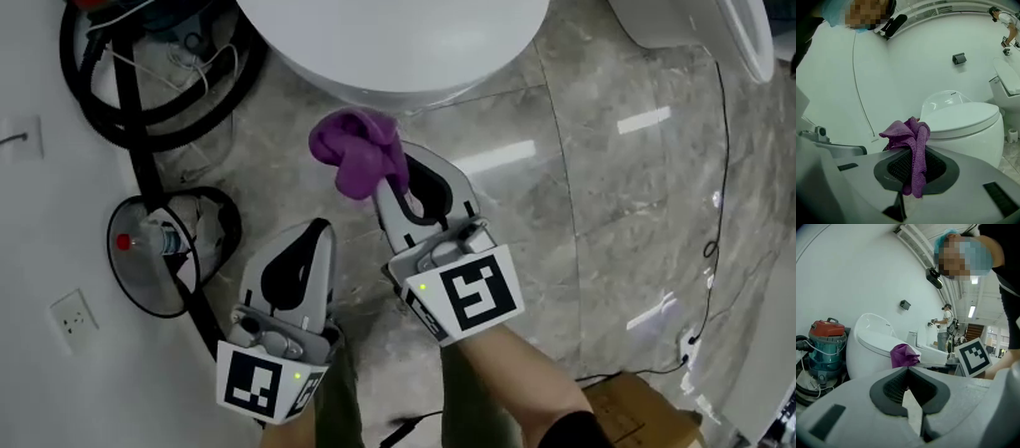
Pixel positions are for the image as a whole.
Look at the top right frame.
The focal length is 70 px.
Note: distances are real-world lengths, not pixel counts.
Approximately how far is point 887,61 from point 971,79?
1565 mm

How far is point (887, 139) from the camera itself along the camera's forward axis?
0.725 meters

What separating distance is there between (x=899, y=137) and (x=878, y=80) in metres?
1.022

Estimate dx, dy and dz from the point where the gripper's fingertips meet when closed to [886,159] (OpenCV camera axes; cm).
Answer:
(-3.5, 0.0, -4.1)

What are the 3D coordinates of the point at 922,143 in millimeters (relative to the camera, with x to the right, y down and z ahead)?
(21, 48, 93)

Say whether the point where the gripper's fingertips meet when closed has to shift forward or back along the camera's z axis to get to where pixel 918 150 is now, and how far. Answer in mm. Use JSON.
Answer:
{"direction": "back", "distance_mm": 19}

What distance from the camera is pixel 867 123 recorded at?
60.9 centimetres

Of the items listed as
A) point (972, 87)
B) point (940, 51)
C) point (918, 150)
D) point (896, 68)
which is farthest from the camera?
point (896, 68)

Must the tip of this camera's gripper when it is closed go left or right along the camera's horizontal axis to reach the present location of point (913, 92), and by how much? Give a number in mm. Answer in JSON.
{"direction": "right", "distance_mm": 81}

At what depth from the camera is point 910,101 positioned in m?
1.086

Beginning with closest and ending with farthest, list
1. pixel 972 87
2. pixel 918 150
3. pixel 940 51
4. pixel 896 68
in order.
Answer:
pixel 918 150 → pixel 972 87 → pixel 940 51 → pixel 896 68

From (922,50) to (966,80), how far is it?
2.913 feet

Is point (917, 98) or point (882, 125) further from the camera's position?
point (917, 98)

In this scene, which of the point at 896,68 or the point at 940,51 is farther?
the point at 896,68

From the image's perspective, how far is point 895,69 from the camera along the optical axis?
1192 mm

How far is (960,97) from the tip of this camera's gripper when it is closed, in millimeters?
571

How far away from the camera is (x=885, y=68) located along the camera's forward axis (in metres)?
1.085

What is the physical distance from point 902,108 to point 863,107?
25.89 inches

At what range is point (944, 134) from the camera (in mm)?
119

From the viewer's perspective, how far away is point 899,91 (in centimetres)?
117.7

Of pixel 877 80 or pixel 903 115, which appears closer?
pixel 877 80

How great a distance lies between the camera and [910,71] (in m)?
1.040

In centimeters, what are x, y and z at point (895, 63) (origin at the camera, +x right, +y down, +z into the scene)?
(-27.4, -99.5, 118.7)

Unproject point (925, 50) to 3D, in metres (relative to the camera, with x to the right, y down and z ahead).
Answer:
(0.259, -1.059, 0.872)

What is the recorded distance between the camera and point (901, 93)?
1.165m

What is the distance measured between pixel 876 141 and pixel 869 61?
1084mm
